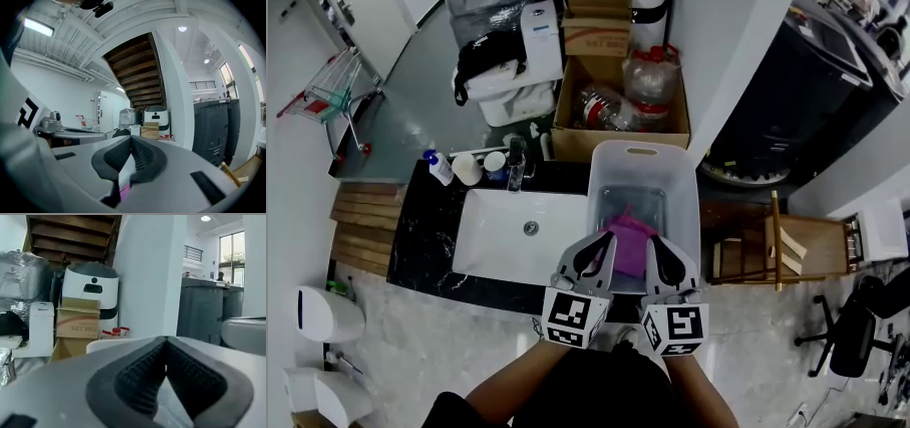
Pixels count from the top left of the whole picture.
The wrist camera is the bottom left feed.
### Which object lies further away from the lens, point (x=213, y=274) or point (x=38, y=285)?
point (x=213, y=274)

### Which would the camera see as farther away: point (x=77, y=299) or point (x=234, y=278)?
point (x=234, y=278)

### Taking 3.5 m as the threshold, is point (x=224, y=262) beyond it from the camera?
yes

### Between point (x=221, y=215) and point (x=59, y=328), which is at greater depth?
point (x=221, y=215)

### Measure point (x=77, y=299) to point (x=224, y=262), straight line.
about 7.73 m

